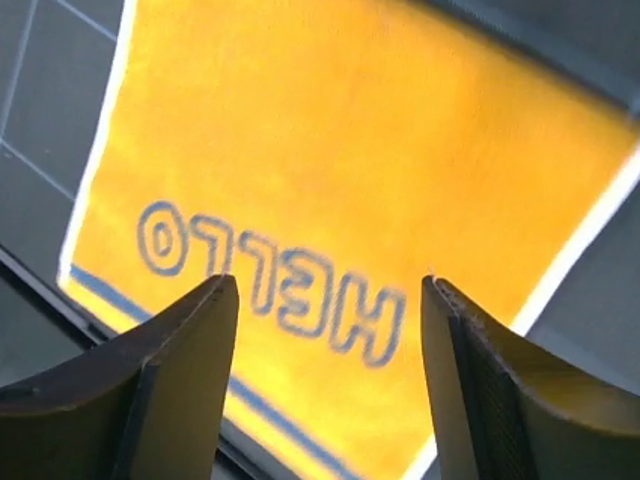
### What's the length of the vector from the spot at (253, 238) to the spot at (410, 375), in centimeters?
10.7

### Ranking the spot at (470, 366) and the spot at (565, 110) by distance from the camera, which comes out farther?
spot at (565, 110)

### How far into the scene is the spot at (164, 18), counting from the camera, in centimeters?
30.1

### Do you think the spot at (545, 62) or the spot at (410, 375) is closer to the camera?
spot at (545, 62)

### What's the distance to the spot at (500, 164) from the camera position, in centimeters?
24.8

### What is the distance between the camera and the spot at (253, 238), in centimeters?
31.6

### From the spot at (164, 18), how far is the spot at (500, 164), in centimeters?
18.5

